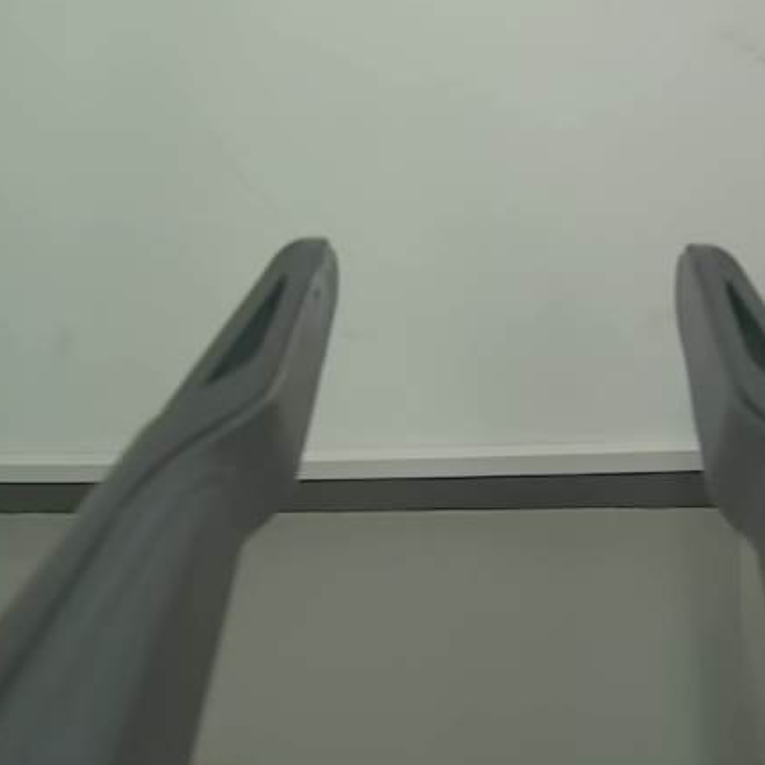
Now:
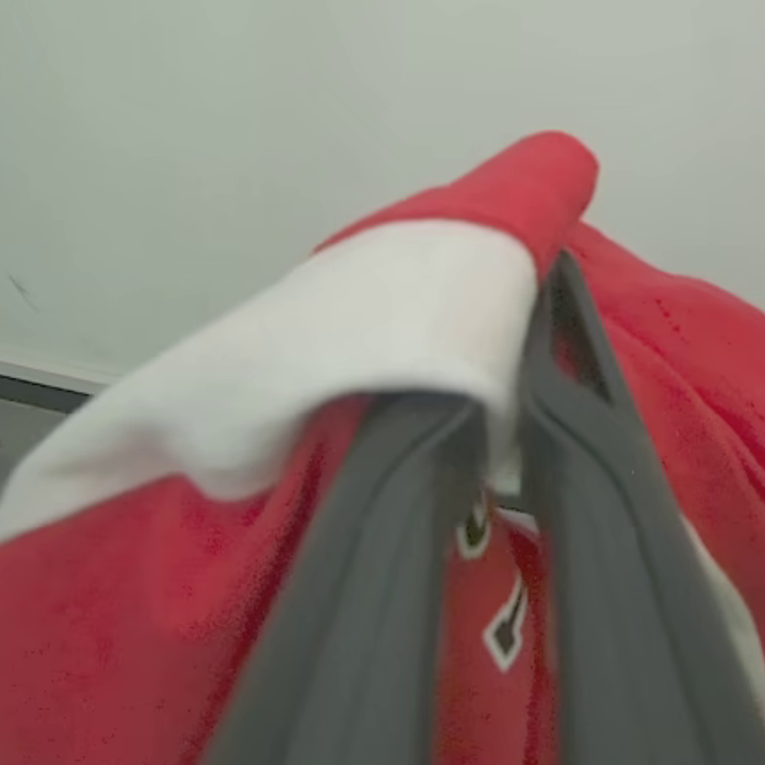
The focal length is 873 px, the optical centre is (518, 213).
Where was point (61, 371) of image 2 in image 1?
out of view
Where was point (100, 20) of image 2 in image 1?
out of view
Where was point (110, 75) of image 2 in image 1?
out of view
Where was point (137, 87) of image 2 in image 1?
out of view
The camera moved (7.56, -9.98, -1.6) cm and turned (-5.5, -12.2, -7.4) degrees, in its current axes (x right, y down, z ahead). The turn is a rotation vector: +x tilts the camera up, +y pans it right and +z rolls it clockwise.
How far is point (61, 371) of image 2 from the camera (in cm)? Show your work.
In image 1: out of view, so can't triangulate
Depth by eye ≈ 105.7 cm
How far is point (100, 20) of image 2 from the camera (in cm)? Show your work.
In image 1: out of view, so can't triangulate
Depth by eye ≈ 79.4 cm
